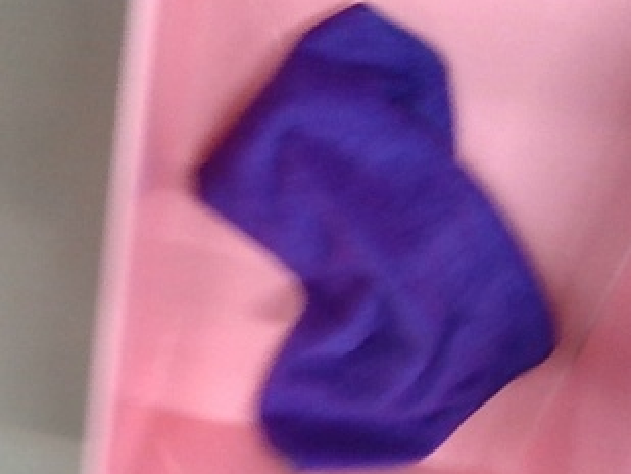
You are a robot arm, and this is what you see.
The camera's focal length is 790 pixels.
1. What depth does the camera see the surface at x=344, y=105 at? (in m) A rough figure will do.
0.34 m from the camera.
2. The surface at x=315, y=131 — depth? (in m) A rough figure will do.
Roughly 0.34 m from the viewpoint.
3. Which is closer to the camera if you compare the surface at x=72, y=395 and the surface at x=460, y=291?
The surface at x=460, y=291 is in front.
4. Quick one: depth of the surface at x=558, y=127? (in m) A rough figure will do.
It's 0.37 m away.
5. What is the distance between the surface at x=362, y=376 and the surface at x=558, y=127, measured point to point? (in m) A rough figure will do.
They're about 0.15 m apart.
6. For the log: distance between the surface at x=566, y=264 and the surface at x=72, y=395? (in m) A rough figure will do.
It's about 0.28 m.
7. How far does the surface at x=566, y=264 lie from the point of view of this shot? (in m) A rough figure will do.
About 0.40 m from the camera.
